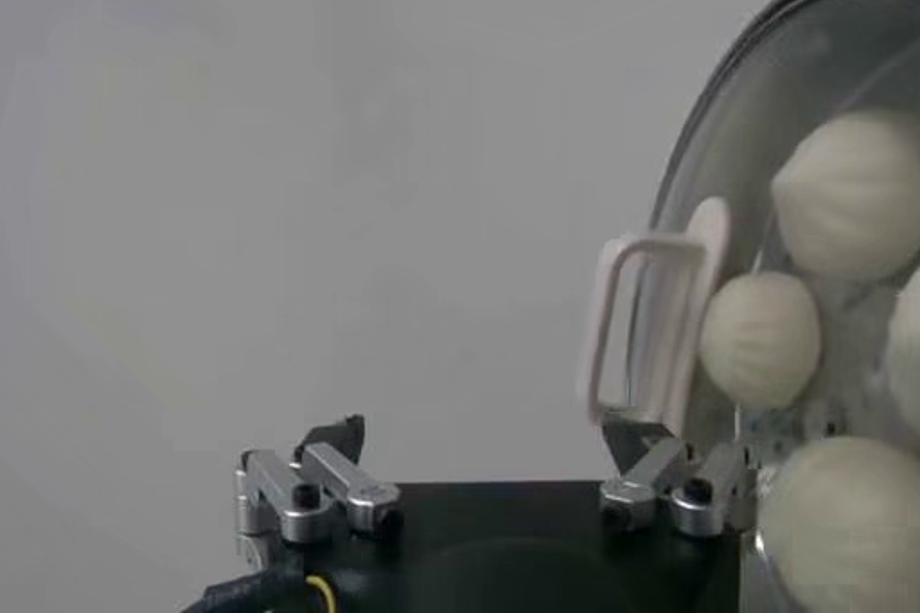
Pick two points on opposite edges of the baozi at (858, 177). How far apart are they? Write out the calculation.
True size ~ 7.2 cm
Edge pixels: (858, 112), (858, 281)
Apparent size = 281 - 112 = 169 px
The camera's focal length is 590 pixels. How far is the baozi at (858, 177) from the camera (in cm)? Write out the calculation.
Depth = focal length * true size / apparent size = 590 * 7.2 / 169 = 25.1 cm
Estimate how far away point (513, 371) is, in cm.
56.2
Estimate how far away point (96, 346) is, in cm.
56.8
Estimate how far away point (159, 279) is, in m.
0.56
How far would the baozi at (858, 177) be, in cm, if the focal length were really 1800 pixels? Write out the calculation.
Depth = focal length * true size / apparent size = 1800 * 7.2 / 169 = 76.7 cm
